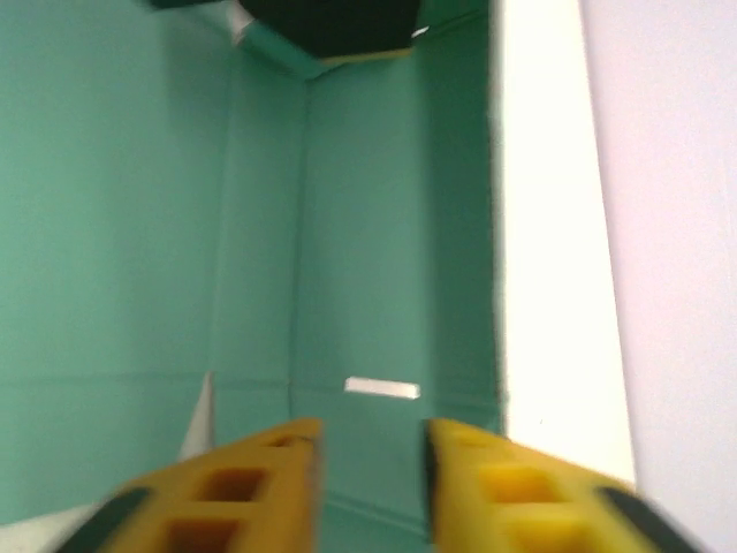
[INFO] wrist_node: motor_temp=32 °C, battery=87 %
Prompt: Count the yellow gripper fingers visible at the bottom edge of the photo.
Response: Two

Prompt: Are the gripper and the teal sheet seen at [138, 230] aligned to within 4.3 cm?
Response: No

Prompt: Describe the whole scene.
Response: A creased green sheet-like surface fills much of the view, with a small pale strip on it and a dark object at the top. To the right are a bright white band and a pale, pinkish-lilac area. Two blurry yellow gripper fingers reach in from the bottom.

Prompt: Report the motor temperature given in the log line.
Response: 32 °C

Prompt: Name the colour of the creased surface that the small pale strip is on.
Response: Green, or teal

